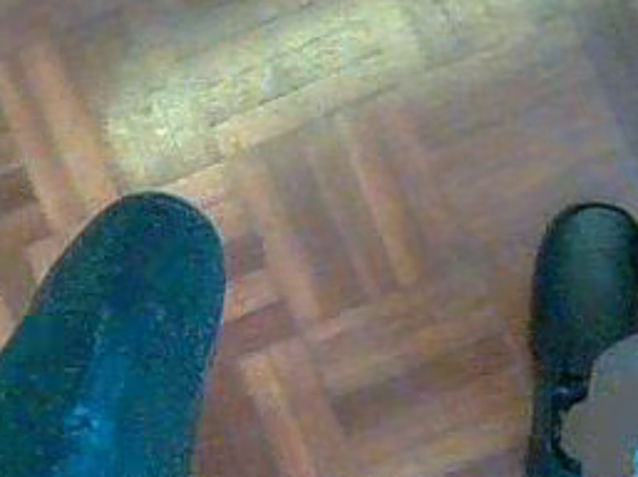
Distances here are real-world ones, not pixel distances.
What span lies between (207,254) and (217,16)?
1.975 ft

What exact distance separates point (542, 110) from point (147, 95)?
10.36 inches

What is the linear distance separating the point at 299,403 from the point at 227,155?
0.172m

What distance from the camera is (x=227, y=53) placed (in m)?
0.667

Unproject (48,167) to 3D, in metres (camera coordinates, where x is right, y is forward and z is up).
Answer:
(-0.183, 0.691, 0.048)

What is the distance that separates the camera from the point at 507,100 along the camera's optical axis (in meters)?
0.645

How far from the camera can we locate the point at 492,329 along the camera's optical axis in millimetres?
653

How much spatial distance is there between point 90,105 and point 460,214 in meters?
0.260

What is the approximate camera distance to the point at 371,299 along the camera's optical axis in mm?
662

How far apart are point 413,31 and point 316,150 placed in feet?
0.331

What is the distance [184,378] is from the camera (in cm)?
8.4

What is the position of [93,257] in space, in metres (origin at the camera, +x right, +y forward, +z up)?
(-0.019, 0.087, -0.002)

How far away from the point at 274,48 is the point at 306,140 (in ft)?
0.211

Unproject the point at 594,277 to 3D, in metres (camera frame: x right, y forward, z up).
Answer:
(0.173, 0.627, -0.024)

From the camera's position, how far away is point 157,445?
0.076m

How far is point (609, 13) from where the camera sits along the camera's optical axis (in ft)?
2.084

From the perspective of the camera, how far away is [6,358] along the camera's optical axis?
0.242 feet

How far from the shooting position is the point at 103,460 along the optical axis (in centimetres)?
6.7
